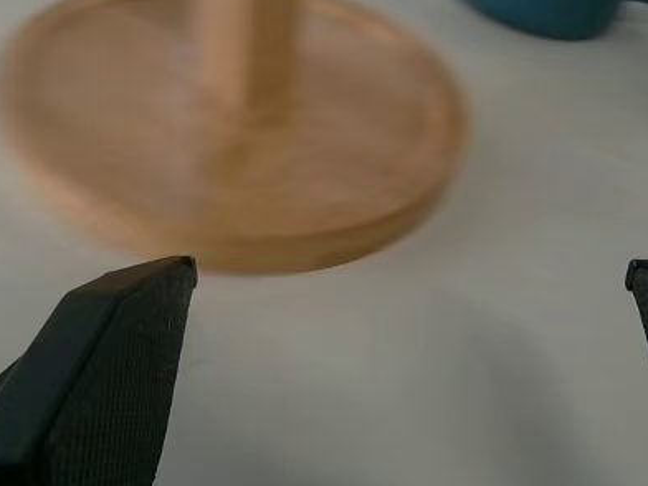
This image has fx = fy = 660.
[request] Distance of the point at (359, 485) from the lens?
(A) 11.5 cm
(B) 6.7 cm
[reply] A
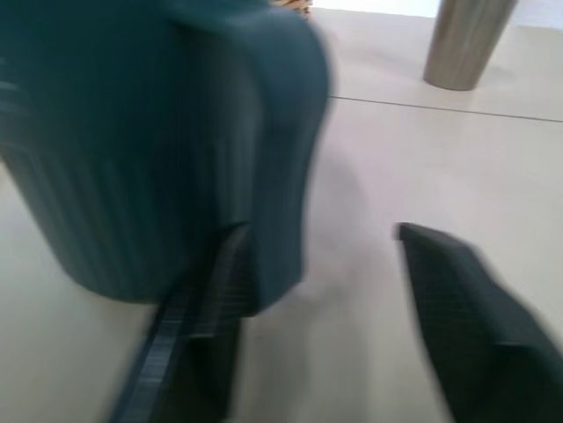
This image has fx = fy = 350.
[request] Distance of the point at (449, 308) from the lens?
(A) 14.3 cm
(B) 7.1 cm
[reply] B
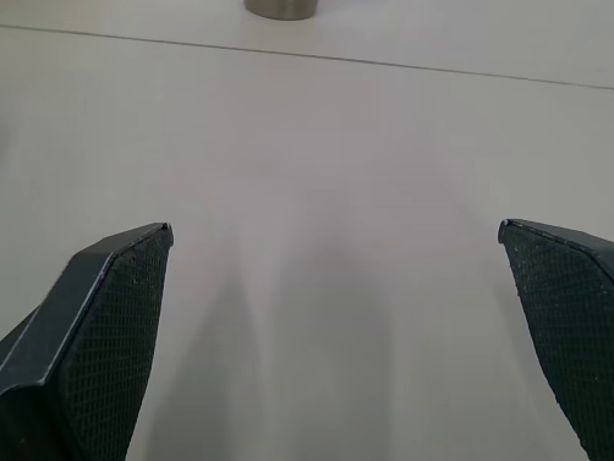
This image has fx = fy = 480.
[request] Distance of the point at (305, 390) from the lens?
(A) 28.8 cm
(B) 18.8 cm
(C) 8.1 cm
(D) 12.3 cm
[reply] D
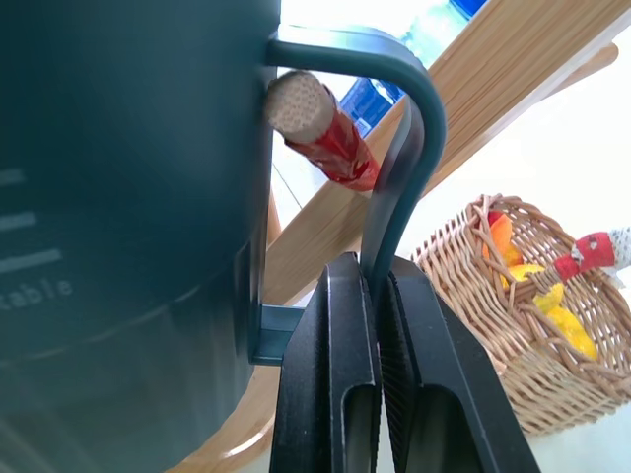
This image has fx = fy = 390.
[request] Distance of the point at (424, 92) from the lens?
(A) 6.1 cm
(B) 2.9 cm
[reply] A
